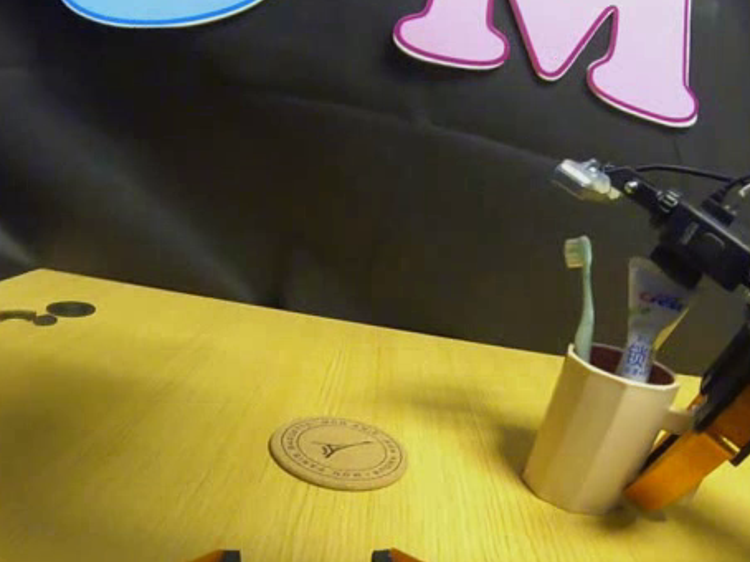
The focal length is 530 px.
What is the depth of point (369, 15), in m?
0.450
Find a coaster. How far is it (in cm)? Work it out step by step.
Location: (336, 455)
Edges: (268, 445), (407, 462)
Size in the image = √((407 − 268)² + (462 − 445)²) = 140 px
Real size ≈ 9.2 cm
Depth = focal length × real size ÷ size in the image = 530 × 9.2 ÷ 140 = 34.8 cm
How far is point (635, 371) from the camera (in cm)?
28.0
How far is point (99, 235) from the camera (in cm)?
60.7
